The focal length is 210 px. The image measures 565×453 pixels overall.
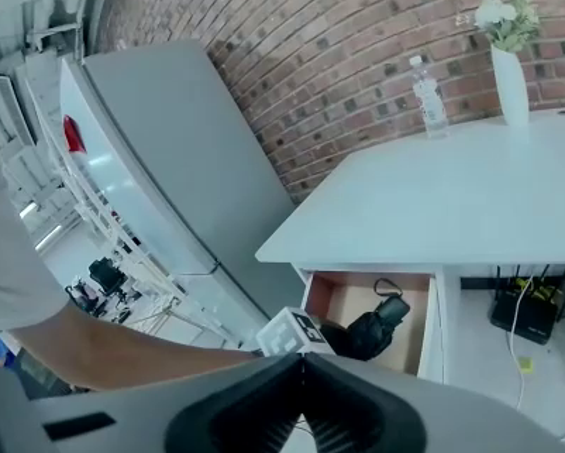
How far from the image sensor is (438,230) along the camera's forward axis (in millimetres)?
234

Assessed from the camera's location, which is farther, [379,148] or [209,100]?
[209,100]

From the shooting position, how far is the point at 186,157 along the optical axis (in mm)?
673

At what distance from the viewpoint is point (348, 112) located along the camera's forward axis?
2.264 ft

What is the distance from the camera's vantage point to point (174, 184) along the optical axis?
2.073 feet

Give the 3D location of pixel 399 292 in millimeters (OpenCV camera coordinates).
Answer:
(263, 149, 422)

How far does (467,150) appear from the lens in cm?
35.3

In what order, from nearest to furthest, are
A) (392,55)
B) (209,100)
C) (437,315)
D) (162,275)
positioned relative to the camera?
(437,315) → (392,55) → (209,100) → (162,275)

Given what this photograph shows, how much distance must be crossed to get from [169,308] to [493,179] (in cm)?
150.7

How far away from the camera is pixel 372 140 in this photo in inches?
27.65

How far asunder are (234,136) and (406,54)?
0.66 metres

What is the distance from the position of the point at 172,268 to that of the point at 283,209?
0.57 metres

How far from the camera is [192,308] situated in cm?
109.3

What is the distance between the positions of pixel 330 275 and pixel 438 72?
66.9 centimetres

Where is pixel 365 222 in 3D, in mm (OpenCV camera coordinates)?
(141, -8, 345)

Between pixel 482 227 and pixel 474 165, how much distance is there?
0.19 meters

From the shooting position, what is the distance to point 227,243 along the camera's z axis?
0.74 meters

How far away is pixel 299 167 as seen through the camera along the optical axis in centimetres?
95.4

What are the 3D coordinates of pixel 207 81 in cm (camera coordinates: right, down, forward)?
(-30.5, -57.7, 75.7)

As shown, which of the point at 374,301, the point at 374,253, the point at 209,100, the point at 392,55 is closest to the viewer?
the point at 374,253

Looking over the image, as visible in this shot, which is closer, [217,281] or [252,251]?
[217,281]

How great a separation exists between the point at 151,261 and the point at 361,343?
1.06m

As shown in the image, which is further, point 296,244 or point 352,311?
point 352,311
